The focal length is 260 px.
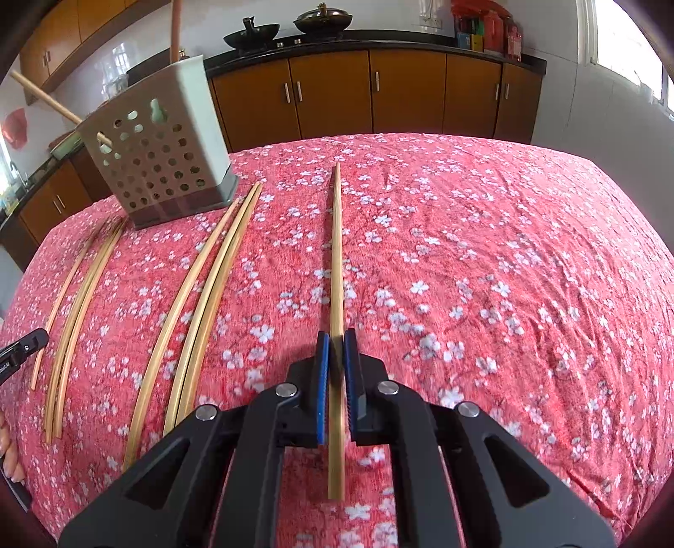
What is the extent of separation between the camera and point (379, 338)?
127mm

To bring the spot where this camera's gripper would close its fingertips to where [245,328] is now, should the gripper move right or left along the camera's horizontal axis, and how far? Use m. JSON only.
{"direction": "left", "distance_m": 0.052}

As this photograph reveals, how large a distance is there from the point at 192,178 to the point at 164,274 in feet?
0.284

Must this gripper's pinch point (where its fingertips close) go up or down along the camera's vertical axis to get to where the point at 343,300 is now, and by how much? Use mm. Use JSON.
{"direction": "up", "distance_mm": 22}

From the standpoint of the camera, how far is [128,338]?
13.5 centimetres

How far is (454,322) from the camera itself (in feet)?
0.419

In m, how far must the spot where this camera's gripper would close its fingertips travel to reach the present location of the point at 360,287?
0.037

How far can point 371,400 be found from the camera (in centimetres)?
7.6

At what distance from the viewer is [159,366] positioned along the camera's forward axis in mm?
121

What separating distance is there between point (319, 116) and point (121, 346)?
1.277 metres

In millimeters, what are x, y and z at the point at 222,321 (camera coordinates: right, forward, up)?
(-66, 140, -28)

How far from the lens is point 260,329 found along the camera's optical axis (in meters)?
0.136

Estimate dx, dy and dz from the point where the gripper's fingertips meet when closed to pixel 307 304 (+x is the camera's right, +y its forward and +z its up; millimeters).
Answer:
(-17, 15, 20)

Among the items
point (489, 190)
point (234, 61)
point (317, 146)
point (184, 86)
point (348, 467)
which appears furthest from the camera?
point (234, 61)

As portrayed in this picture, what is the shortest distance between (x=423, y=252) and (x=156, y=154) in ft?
0.741

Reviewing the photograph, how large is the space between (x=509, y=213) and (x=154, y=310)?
11.40 inches

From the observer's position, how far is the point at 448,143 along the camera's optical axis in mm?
279

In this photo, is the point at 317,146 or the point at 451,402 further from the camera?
the point at 317,146

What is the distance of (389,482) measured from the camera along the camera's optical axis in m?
0.082

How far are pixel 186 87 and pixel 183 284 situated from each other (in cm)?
14.6

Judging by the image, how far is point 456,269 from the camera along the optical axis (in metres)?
0.150

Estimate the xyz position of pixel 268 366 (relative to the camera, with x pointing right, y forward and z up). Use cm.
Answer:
(-3.4, 12.2, -4.7)

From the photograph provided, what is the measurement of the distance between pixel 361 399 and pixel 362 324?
0.199ft

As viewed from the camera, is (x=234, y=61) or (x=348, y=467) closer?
(x=348, y=467)

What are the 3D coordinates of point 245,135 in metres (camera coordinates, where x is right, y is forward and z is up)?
(-0.458, 1.120, 0.699)

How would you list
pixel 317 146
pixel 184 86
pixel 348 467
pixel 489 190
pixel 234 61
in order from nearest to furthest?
pixel 348 467, pixel 184 86, pixel 489 190, pixel 317 146, pixel 234 61
